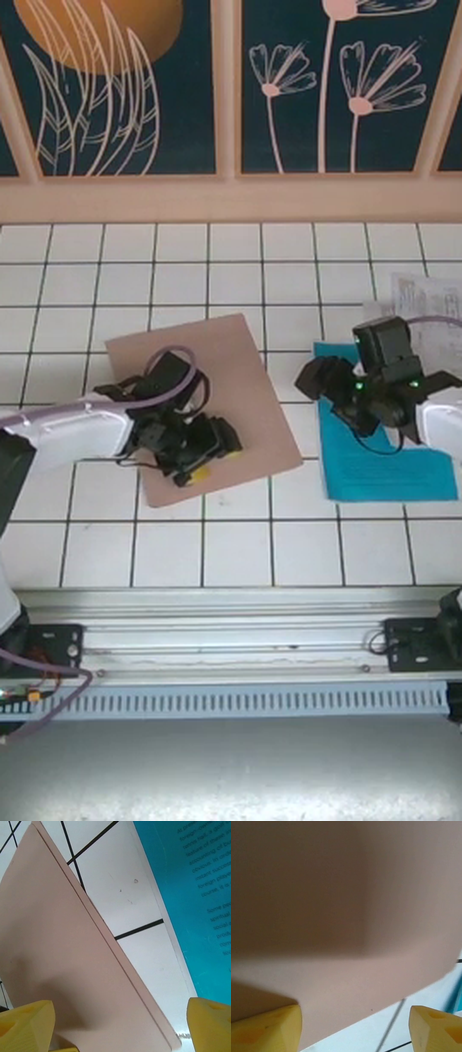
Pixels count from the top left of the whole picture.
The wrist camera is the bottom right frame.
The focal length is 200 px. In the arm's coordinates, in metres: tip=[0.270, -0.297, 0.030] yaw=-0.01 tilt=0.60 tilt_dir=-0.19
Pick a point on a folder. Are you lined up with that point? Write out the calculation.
Folder: pixel (342, 895)
Where the gripper would land if lowered vertically: (335, 991)
Gap right in the image ~ 0.006 m
Gap up in the image ~ 0.051 m
Image right, in the arm's axes = (cos(yaw), sin(yaw)) = (cos(-0.01), sin(-0.01)) = (1.000, -0.010)
Image up, in the arm's axes = (-sin(yaw), cos(yaw)) = (0.010, 1.000)
Move = gap right * image right + gap up * image up = 0.006 * (1.000, -0.010) + 0.051 * (0.010, 1.000) = (0.007, 0.051) m
New position = tip + move = (0.270, -0.297) + (0.007, 0.051) = (0.277, -0.246) m
Length of the move = sqrt(0.007**2 + 0.051**2) = 0.051 m
Lined up (within 0.02 m)? 0.051 >= 0.02, so no
